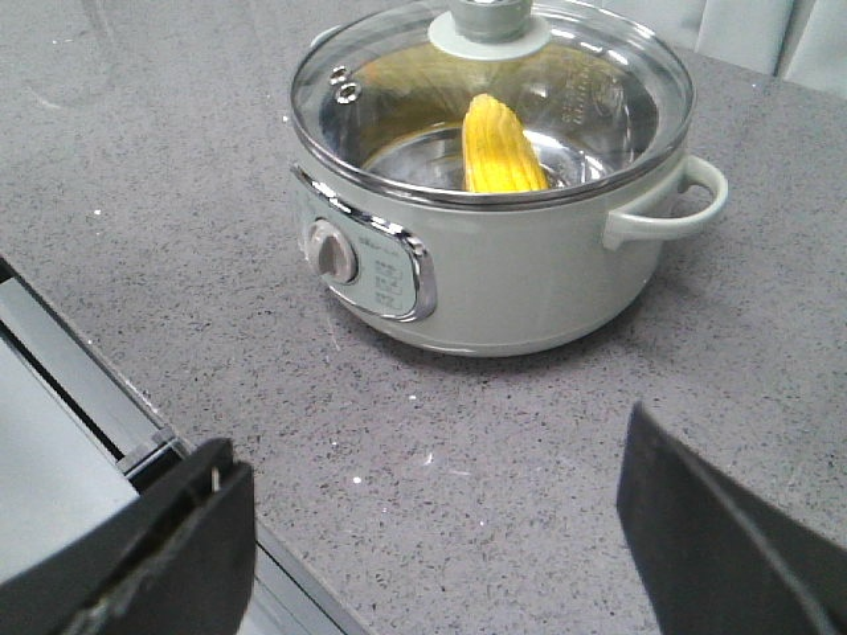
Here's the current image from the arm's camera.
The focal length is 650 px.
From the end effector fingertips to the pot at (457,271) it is 23.3 cm.
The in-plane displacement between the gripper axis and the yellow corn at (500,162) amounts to 4.6 cm to the right and 0.9 cm up.
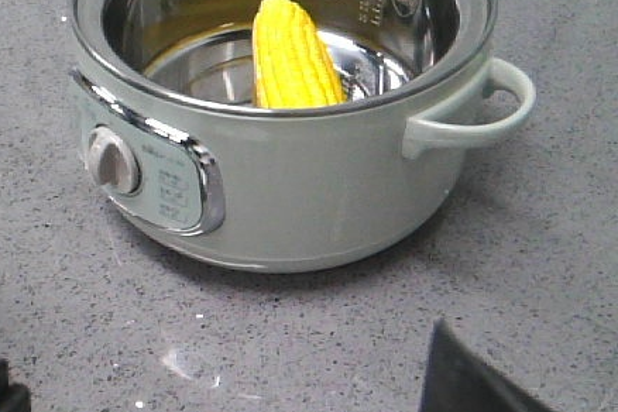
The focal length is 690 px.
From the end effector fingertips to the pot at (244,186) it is 23.5 cm.
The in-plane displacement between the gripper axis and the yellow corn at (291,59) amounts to 4.5 cm to the right and 1.1 cm up.
